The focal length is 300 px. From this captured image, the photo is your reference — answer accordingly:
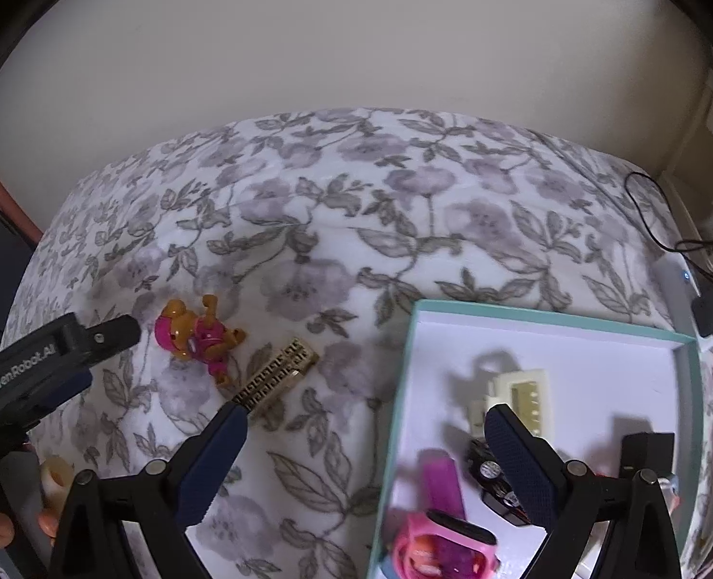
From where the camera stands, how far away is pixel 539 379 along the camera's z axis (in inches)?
5.70

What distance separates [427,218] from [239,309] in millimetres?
177

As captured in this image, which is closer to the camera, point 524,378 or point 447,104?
point 524,378

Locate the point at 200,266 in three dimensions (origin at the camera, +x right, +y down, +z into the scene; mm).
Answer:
(-148, -25, 254)

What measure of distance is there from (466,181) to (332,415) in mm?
244

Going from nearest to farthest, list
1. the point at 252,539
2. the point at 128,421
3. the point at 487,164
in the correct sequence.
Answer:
the point at 252,539 < the point at 128,421 < the point at 487,164

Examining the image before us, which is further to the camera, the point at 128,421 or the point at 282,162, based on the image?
the point at 282,162

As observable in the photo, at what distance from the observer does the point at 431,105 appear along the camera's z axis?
35.6 centimetres

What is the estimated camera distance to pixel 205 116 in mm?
402

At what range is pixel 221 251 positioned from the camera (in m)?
0.258

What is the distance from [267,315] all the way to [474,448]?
0.568 ft

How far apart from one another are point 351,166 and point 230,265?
0.520ft

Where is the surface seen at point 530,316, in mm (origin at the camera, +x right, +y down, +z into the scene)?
(115, 15, 172)

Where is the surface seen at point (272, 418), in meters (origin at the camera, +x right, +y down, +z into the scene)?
(-0.059, 0.088, 0.183)

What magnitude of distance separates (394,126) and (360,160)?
8.2 cm

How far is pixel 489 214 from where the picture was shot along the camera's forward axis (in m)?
0.245

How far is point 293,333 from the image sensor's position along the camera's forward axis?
0.694 feet

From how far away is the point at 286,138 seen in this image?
1.122ft

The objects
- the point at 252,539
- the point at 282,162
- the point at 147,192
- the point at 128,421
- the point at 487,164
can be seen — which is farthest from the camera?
the point at 147,192

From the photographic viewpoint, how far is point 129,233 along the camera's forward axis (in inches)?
12.13

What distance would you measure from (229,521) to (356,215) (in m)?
0.269

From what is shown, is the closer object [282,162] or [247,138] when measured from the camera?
[282,162]

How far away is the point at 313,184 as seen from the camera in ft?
0.941
